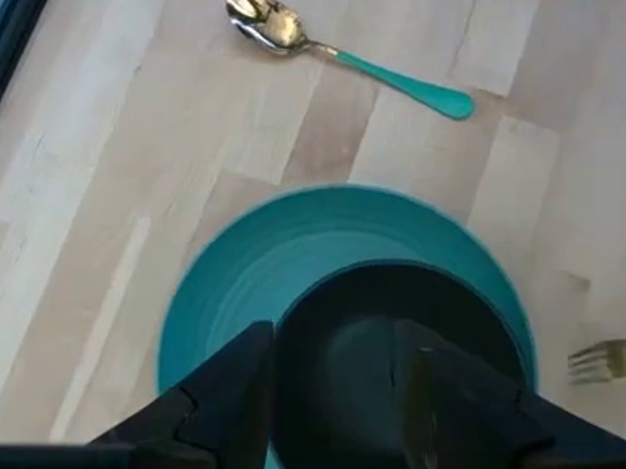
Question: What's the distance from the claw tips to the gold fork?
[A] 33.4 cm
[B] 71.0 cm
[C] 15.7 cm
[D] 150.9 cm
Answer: A

